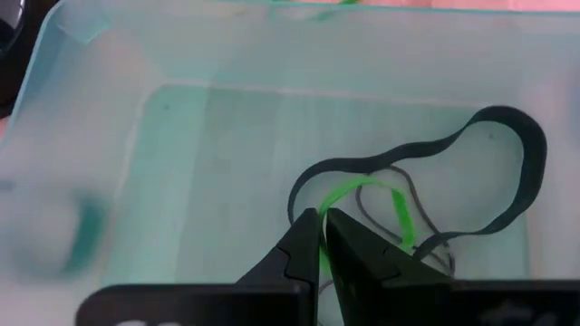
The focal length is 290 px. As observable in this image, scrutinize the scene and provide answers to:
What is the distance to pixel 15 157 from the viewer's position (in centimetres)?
12.0

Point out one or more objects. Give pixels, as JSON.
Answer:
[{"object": "bright green band", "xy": [362, 195]}]

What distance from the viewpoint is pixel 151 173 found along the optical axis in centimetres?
17.9

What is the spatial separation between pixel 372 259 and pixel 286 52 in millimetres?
159

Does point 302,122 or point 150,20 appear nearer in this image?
point 302,122

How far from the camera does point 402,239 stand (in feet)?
0.516

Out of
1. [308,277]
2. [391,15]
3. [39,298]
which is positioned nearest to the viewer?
[308,277]

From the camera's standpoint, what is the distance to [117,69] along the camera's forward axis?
0.661 ft

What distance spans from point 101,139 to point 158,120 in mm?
39

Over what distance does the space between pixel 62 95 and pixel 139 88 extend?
0.204 feet

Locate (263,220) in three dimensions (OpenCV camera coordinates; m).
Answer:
(-0.017, 0.031, 0.167)

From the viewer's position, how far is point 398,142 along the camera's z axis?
171 millimetres

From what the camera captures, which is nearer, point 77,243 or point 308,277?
point 308,277

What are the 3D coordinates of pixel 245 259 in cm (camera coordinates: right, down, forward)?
(-2.6, 5.2, 16.3)

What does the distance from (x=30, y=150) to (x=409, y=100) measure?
0.193 metres

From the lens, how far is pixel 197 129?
0.601 feet

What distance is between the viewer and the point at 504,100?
0.562 ft

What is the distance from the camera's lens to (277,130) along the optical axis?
17.9cm
